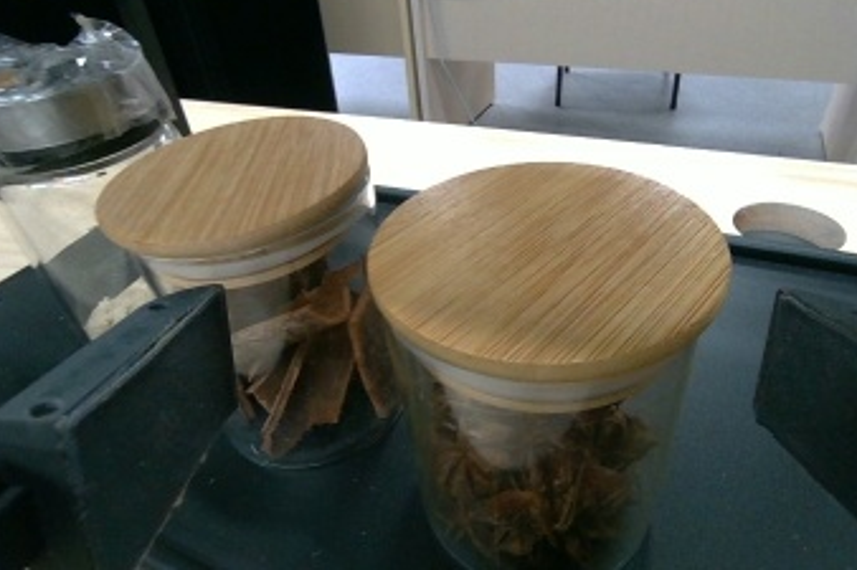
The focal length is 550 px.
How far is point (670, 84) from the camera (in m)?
2.203
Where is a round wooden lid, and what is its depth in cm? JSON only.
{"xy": [242, 183], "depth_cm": 13.4}
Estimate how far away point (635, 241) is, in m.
0.104
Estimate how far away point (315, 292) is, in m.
0.138
